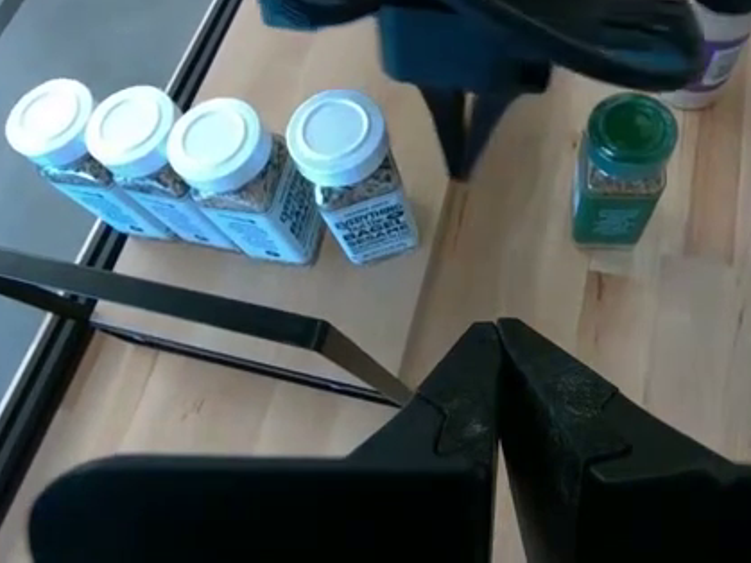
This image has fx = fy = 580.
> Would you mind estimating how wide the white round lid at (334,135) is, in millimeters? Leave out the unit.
44
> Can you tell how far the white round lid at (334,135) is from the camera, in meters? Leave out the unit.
0.253
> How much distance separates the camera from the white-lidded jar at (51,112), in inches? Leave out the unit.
11.1
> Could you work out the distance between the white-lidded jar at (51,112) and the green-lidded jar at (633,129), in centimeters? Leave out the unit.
28.8
